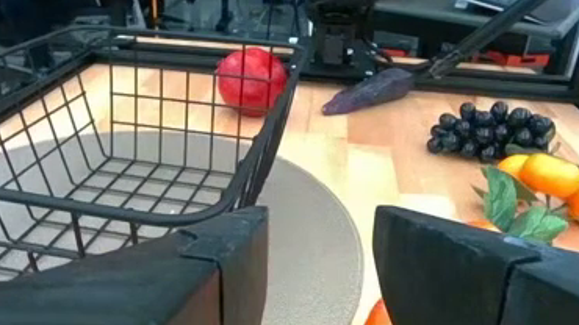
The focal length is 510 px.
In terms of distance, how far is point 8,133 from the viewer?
54.3cm

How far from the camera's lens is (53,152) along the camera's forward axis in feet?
1.692

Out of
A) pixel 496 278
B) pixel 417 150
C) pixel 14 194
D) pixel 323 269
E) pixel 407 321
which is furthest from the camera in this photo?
pixel 417 150

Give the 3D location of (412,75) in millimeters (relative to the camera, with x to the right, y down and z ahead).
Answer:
(178, -126, 735)

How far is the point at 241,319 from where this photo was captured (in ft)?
0.242

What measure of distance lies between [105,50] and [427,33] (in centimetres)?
59.6

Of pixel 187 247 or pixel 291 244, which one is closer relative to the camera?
pixel 187 247

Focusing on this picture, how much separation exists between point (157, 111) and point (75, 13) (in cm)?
174.0

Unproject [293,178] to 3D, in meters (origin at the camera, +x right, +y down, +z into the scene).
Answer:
(0.003, 0.016, 0.504)

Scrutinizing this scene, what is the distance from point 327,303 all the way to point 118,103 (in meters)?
0.407

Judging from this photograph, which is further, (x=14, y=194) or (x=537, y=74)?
(x=537, y=74)

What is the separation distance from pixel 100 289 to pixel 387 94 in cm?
67.3

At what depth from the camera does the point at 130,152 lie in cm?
54.3

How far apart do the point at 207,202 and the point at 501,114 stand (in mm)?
332

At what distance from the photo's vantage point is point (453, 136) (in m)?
0.565

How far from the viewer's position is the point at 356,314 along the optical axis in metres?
0.369

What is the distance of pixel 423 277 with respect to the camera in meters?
0.086

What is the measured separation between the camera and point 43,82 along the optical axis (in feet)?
2.070

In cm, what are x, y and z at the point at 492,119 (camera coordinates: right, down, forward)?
(22.2, -4.7, 55.7)

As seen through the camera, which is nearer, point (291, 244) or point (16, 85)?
point (291, 244)

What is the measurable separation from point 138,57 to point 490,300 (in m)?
0.774

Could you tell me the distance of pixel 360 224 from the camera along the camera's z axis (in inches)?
17.74

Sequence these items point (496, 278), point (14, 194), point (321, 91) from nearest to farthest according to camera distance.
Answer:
1. point (496, 278)
2. point (14, 194)
3. point (321, 91)
